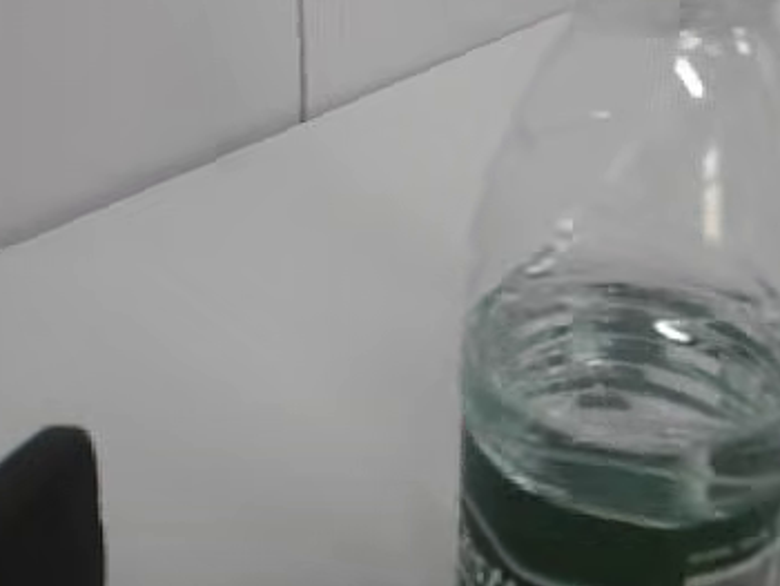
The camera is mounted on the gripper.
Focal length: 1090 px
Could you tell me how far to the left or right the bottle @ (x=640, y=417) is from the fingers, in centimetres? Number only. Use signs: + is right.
+2.9

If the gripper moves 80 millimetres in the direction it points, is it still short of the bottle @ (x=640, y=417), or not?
no

